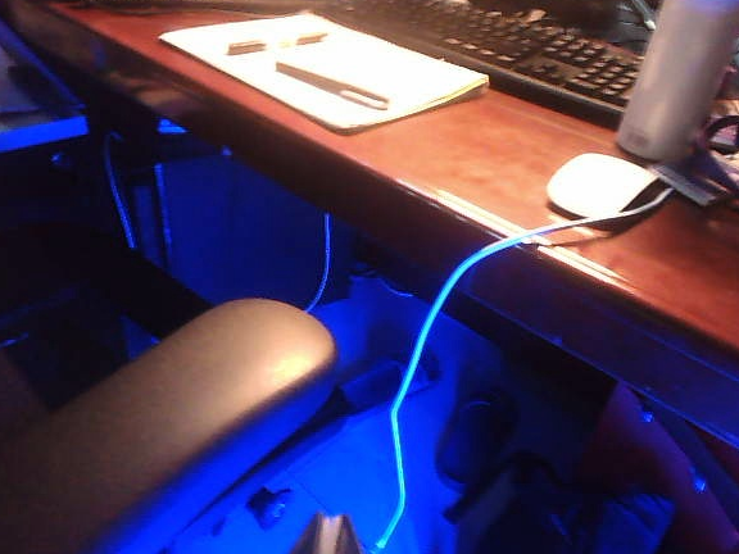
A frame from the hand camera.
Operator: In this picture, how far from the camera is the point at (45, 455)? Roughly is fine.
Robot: Roughly 28 cm.
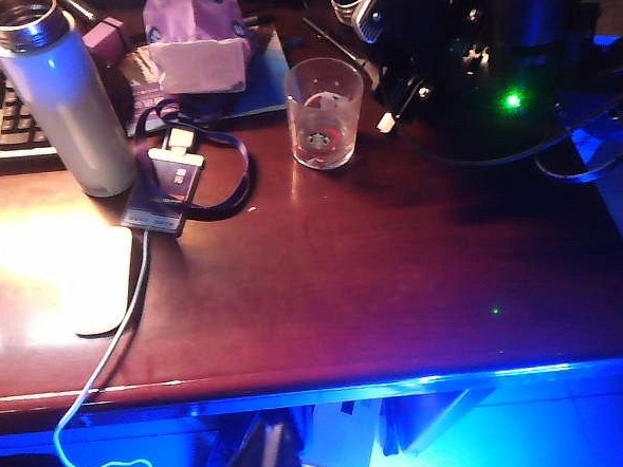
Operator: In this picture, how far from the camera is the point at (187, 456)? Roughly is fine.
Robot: Roughly 118 cm.
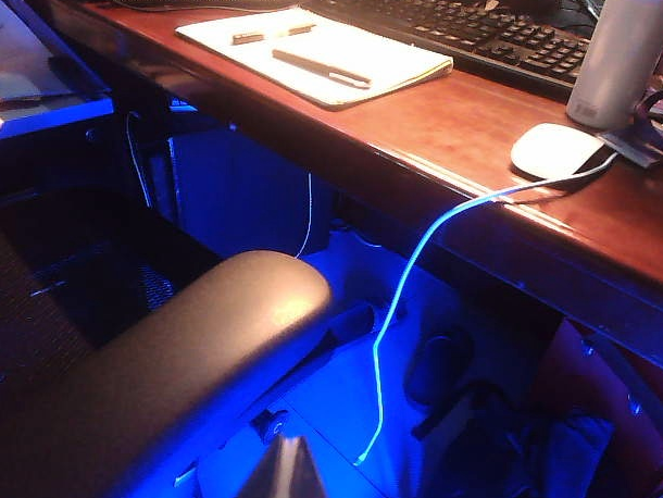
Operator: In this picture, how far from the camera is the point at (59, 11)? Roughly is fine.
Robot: Roughly 79 cm.
